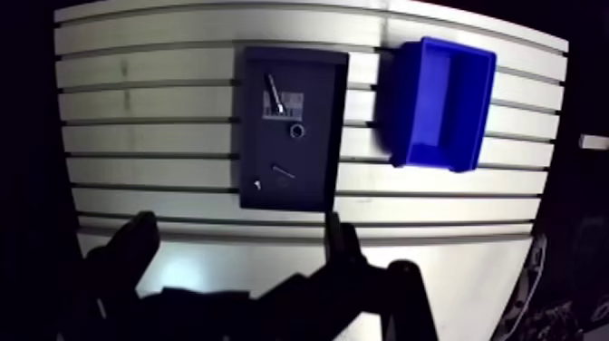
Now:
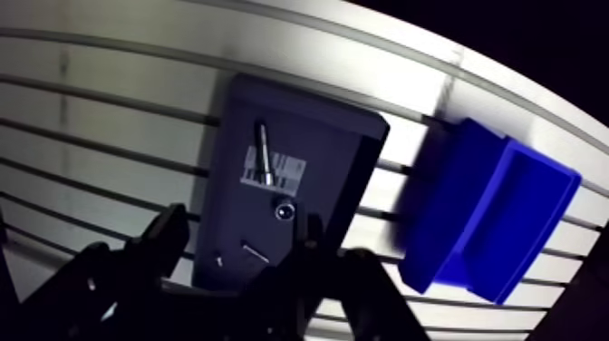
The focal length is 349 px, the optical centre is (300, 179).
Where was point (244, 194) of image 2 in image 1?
[266, 127]
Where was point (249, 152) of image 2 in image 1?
[264, 96]
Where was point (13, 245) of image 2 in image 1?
[85, 228]
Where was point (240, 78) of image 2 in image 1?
[249, 48]
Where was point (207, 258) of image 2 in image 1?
[249, 186]
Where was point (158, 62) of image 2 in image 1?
[193, 51]
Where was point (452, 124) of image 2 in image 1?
[396, 49]
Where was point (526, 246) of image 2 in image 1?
[477, 117]
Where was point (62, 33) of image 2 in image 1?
[118, 48]
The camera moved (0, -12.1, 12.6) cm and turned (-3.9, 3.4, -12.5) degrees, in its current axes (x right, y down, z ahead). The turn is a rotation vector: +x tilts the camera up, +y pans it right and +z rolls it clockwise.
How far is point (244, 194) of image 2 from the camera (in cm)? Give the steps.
Match in image 1: (266, 127)
Lens distortion: small
With the camera's turn undone = (266, 127) rotated by (3.9, -3.4, 12.5) degrees = (259, 94)
Disparity in y = 94 − 194 = -100 px
Pixels from centre = 94 − 179 = -85 px
Depth = (focal length × move down − pixels from centre × move ahead) ÷ disparity = (349 × (-12.1) − (-85) × 12.6) ÷ (-100) = (-4222.9 − (-1071)) ÷ (-100) = -3151.9 ÷ (-100) = 31.5 cm
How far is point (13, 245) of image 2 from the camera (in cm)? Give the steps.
Match in image 1: (85, 228)
Lens distortion: too large to triangulate
Estimated depth ≈ 34.3 cm
